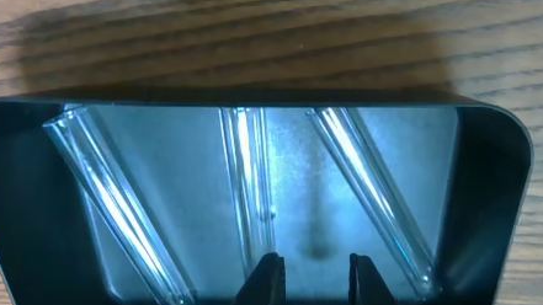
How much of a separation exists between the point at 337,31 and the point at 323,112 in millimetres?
32

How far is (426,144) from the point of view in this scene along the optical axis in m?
0.16

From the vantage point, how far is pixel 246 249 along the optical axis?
193 millimetres

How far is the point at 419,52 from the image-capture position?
151 mm

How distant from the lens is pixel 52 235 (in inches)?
6.81

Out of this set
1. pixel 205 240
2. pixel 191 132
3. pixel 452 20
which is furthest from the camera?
pixel 205 240

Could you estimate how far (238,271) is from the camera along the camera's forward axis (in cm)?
19.9

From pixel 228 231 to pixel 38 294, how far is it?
7.7 centimetres

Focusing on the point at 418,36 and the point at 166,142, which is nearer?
the point at 418,36

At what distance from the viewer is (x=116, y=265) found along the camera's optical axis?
0.663 ft

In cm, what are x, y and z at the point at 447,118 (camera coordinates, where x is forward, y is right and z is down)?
(15.9, 7.2, -1.4)

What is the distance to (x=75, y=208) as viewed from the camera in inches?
7.25

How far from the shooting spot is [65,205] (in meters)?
0.18

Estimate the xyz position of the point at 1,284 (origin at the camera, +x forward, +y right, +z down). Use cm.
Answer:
(21.6, -13.4, 6.6)

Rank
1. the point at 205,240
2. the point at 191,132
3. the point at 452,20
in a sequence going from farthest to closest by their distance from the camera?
the point at 205,240 > the point at 191,132 > the point at 452,20

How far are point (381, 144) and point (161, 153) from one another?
0.09 meters

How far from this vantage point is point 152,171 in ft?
0.59

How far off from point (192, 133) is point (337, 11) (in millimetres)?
76

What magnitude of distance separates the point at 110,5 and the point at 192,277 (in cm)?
12.6

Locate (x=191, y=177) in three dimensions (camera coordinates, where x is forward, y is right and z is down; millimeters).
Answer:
(180, -34, 11)

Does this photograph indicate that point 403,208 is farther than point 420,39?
Yes

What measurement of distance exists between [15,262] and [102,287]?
0.181 feet

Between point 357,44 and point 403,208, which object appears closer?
point 357,44
